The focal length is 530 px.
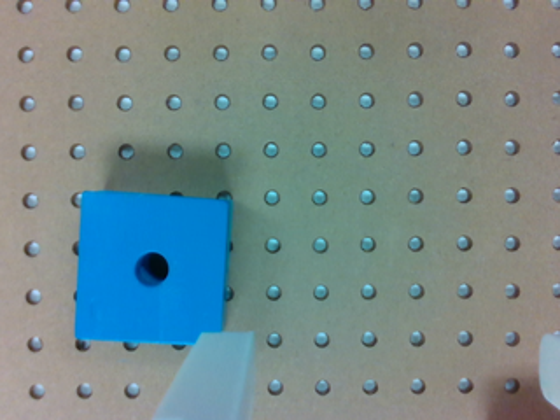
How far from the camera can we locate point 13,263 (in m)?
0.287

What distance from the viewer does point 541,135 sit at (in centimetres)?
28.5

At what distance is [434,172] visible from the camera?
0.286 m

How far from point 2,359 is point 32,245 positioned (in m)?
0.063

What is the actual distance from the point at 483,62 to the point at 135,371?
0.810ft

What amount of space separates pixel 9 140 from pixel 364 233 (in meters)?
0.194

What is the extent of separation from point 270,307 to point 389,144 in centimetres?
10.8

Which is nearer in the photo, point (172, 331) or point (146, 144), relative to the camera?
point (172, 331)

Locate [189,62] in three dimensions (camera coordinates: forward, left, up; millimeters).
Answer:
(284, 48, 77)

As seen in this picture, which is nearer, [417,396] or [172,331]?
[172,331]

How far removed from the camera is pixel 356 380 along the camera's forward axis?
0.946 feet

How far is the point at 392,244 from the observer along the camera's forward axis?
0.287 meters

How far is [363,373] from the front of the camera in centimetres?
28.8

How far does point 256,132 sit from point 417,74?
9.0cm

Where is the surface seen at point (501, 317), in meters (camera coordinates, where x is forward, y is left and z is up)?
(0.288, -0.117, -0.058)

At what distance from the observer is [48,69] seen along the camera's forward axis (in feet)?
0.931

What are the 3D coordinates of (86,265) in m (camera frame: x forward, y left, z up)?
(0.259, 0.093, -0.027)

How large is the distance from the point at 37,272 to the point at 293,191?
0.142 m

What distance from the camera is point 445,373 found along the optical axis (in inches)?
11.35

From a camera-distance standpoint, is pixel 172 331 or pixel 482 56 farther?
pixel 482 56

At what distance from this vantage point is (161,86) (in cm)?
28.4
